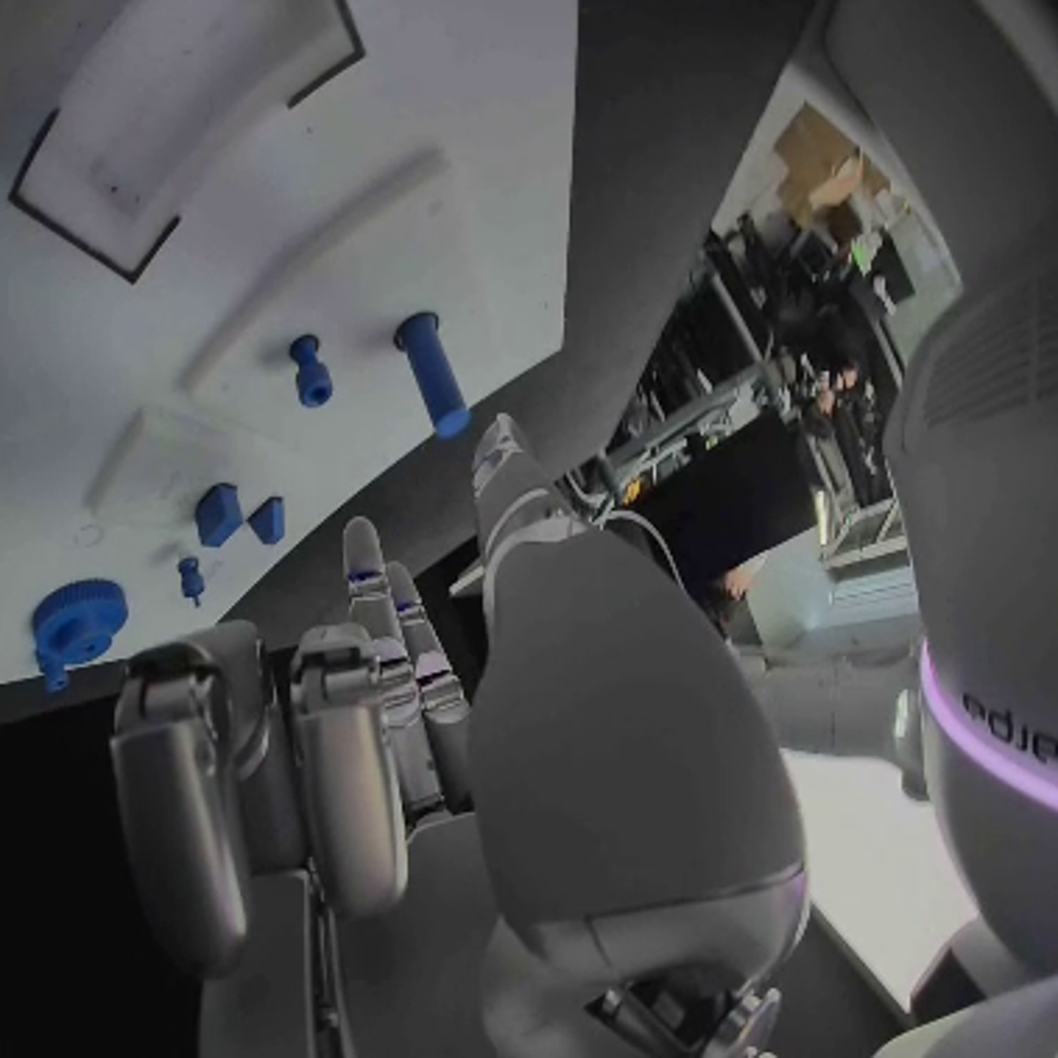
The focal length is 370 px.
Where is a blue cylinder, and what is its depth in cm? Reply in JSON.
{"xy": [417, 336], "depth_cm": 14.1}
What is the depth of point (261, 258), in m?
0.08
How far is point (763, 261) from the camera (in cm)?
173.9
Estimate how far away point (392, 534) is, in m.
0.40
